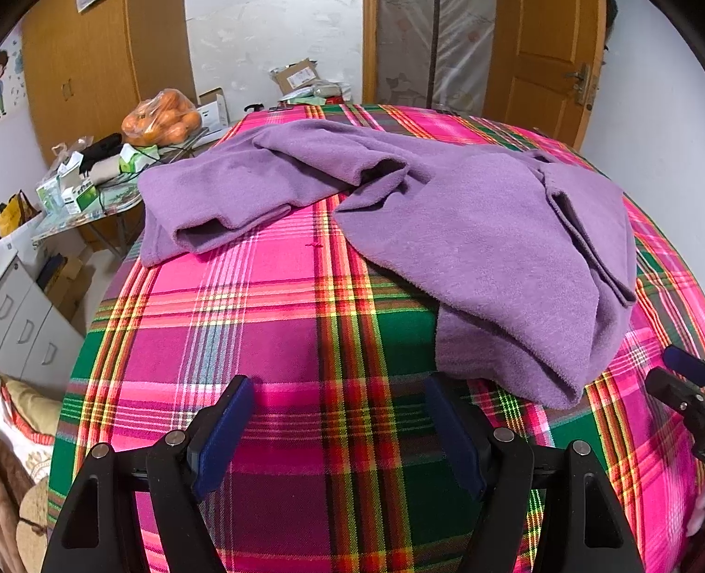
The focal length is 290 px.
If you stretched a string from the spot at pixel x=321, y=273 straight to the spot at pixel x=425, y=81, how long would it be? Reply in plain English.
About 75.5 in.
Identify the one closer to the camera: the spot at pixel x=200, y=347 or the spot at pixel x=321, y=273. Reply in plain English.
Pretty sure it's the spot at pixel x=200, y=347.
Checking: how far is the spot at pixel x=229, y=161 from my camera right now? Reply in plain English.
Close to 9.1 in.
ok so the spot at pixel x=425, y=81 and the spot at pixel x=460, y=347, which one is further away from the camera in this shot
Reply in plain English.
That's the spot at pixel x=425, y=81.
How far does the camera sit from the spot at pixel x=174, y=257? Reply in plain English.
Depth: 6.9 in.
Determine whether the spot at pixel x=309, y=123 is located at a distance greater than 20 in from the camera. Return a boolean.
false
